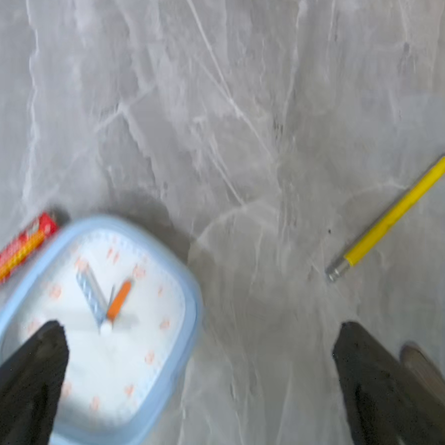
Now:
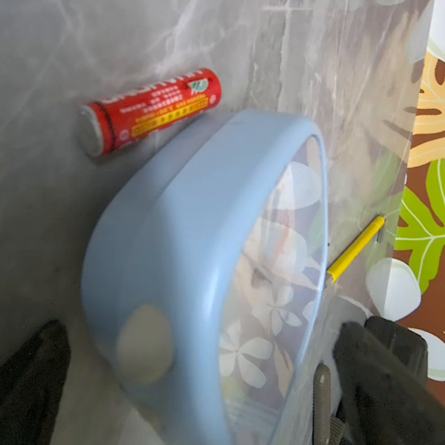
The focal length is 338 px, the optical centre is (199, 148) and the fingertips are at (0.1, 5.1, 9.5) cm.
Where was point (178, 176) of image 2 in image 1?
[6, 299]
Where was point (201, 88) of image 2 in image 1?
[34, 230]
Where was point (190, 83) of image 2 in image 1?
[27, 231]
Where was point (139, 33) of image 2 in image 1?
out of view
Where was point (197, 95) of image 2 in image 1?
[33, 236]
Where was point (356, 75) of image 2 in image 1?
[271, 71]
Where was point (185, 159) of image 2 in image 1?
[14, 290]
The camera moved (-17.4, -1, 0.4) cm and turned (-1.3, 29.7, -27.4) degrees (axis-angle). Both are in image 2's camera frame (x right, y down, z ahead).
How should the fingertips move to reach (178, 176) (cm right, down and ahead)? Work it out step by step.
Match in image 1: (6, 299)
Lens distortion: small
With the camera's turn undone = (6, 299) rotated by (1.3, -29.7, 27.4) degrees = (-477, 154)
Parallax in x = -477 - 178 = -655 px
Pixels from centre = -477 - 199 = -676 px
Depth = (focal length · move right - pixels from centre · move ahead) / parallax = (338 · (-17.4) - (-676) · 0.4) / (-655) = (-5881.2 - (-270.4)) / (-655) = -5610.8 / (-655) = 8.6 cm
Right of the camera = (x - centre x) · depth / focal length = (178 - 199) · 8.6 / 338 = -0.5 cm
Down from the camera = (y - centre y) · depth / focal length = (176 - 148) · 8.6 / 338 = 0.7 cm
Offset = (right, down, depth) - fingertips = (-0.5, 0.7, 8.6) - (0.1, 5.1, 9.5) = (-0.6, -4.4, -0.9) cm
Would closing now pinch that exact spot? no
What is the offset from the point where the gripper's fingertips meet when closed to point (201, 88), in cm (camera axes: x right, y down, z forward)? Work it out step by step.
Match in image 1: (34, 230)
Lens distortion: small
With the camera's turn undone = (34, 230) rotated by (1.3, -29.7, 27.4) degrees = (-326, 73)
Parallax in x = -326 - 201 = -527 px
Pixels from centre = -326 - 199 = -525 px
Depth = (focal length · move right - pixels from centre · move ahead) / parallax = (338 · (-17.4) - (-525) · 0.4) / (-527) = (-5881.2 - (-210)) / (-527) = -5671.2 / (-527) = 10.8 cm
Right of the camera = (x - centre x) · depth / focal length = (201 - 199) · 10.8 / 338 = 0.1 cm
Down from the camera = (y - centre y) · depth / focal length = (88 - 148) · 10.8 / 338 = -1.9 cm
Offset = (right, down, depth) - fingertips = (0.1, -1.9, 10.8) - (0.1, 5.1, 9.5) = (0.0, -7.0, 1.3) cm
Would closing now pinch that exact spot? no
